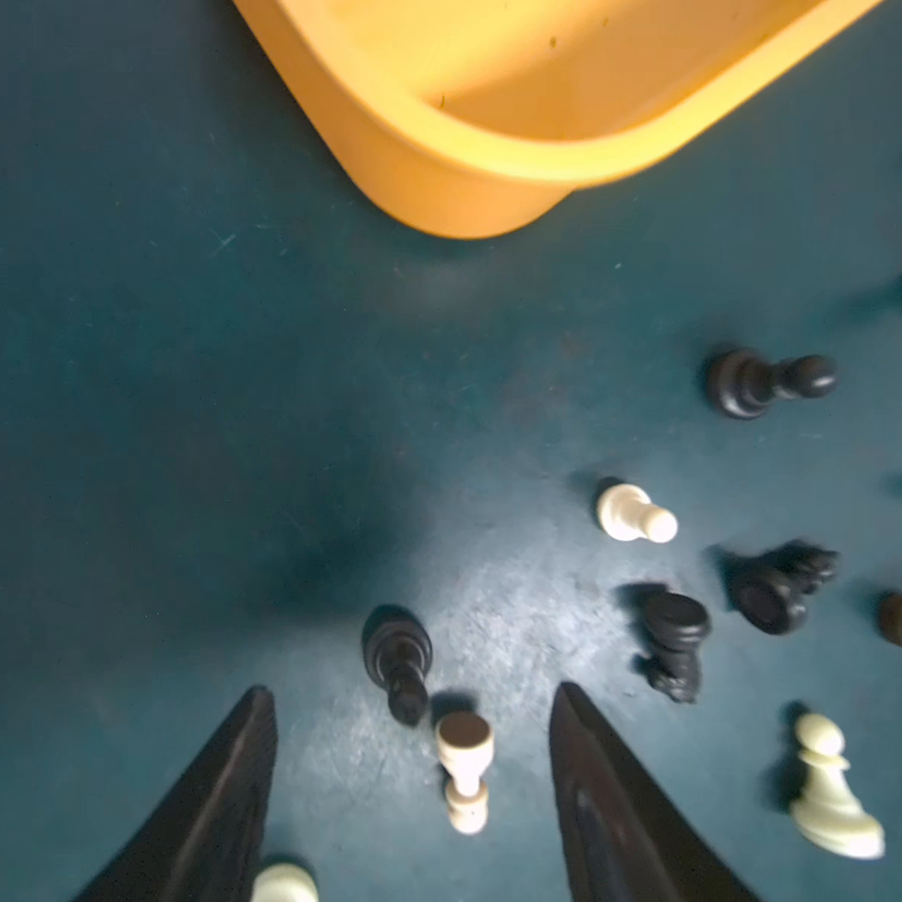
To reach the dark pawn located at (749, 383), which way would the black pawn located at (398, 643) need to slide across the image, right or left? right
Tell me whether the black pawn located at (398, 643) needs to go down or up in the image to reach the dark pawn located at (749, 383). up
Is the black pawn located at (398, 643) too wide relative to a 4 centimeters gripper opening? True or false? False.
